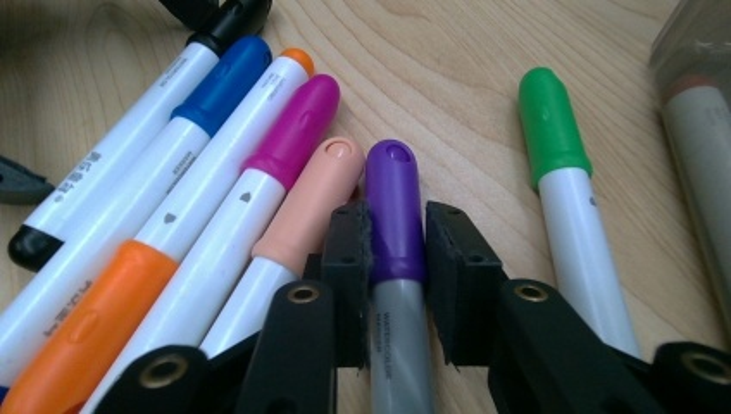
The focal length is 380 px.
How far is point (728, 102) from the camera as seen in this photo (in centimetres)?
11.9

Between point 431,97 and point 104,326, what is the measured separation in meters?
0.127

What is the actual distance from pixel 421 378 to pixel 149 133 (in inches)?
4.27

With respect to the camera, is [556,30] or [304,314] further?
[556,30]

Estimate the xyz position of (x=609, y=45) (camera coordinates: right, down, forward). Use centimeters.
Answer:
(10.8, -7.1, 16.3)

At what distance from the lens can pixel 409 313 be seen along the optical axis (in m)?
0.076

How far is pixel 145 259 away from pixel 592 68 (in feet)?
0.582

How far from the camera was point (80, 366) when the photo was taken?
8.3 centimetres

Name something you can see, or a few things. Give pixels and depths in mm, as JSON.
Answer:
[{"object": "purple marker", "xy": [395, 214], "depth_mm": 87}, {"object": "green marker", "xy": [547, 130], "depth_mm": 119}]

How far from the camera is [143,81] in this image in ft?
0.490

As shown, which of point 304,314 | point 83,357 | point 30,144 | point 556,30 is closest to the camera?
point 304,314

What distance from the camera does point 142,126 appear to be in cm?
11.8

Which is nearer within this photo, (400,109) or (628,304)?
(628,304)

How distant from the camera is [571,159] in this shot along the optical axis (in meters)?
0.112

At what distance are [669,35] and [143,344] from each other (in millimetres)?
197

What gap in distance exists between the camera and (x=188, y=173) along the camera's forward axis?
110 mm

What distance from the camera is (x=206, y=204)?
0.105 meters

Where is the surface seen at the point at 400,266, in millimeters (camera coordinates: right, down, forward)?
(8, 13, 80)
